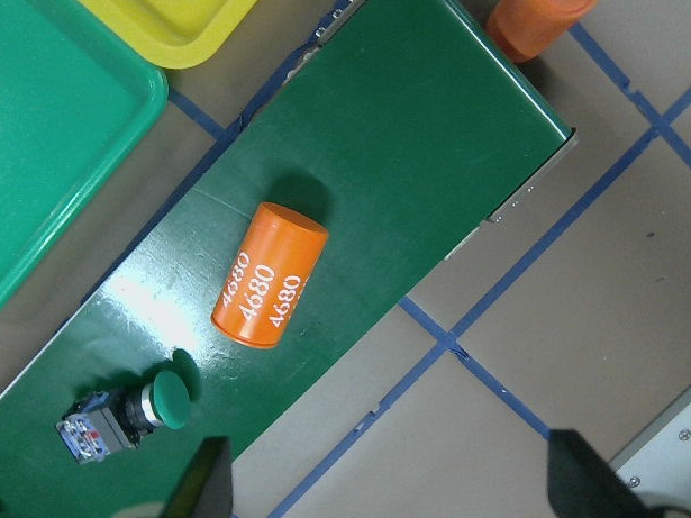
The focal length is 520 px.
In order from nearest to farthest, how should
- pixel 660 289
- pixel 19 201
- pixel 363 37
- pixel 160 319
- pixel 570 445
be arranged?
pixel 570 445, pixel 363 37, pixel 160 319, pixel 19 201, pixel 660 289

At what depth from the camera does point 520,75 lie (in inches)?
12.80

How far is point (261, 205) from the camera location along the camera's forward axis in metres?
0.324

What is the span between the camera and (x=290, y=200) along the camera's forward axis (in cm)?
33.7

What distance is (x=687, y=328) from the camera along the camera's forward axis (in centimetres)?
44.2

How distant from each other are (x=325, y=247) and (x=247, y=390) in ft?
0.373

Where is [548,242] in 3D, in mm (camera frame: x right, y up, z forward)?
(164, 14, 421)

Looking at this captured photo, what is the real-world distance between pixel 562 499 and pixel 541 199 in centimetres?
31.4

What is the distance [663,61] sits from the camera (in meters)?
0.394

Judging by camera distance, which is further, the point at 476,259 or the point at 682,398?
the point at 682,398

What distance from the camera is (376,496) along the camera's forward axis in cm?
46.3

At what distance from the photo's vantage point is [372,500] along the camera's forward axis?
0.463 meters

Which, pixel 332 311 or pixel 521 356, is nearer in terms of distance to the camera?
pixel 332 311

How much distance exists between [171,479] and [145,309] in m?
0.127

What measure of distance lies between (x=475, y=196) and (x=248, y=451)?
28.7 centimetres

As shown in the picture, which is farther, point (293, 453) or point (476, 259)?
point (293, 453)

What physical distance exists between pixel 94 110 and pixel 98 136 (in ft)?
0.061

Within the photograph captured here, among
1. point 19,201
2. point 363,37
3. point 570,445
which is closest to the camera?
point 570,445

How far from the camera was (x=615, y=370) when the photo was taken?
0.447m

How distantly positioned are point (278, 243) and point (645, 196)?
0.301 meters

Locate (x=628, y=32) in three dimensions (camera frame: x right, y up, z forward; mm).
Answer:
(212, 170, 388)

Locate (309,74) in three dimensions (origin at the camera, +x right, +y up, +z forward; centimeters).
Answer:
(-2.2, 11.3, 31.9)

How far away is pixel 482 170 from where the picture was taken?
33.4 centimetres
